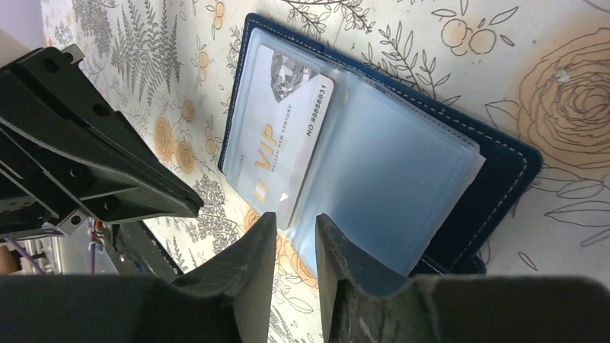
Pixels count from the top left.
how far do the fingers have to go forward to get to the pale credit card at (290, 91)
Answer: Approx. 2.0 inches.
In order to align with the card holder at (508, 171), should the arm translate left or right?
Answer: Right.
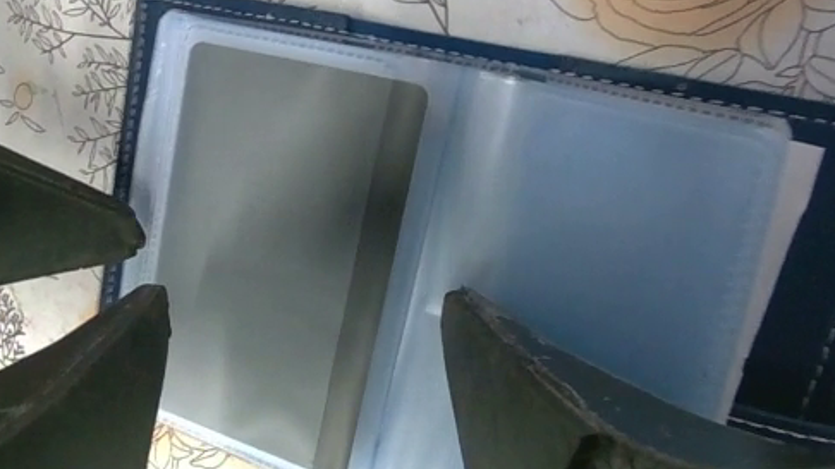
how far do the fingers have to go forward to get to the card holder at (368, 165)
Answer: Approx. 0.8 inches.
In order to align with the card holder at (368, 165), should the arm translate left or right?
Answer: Right.
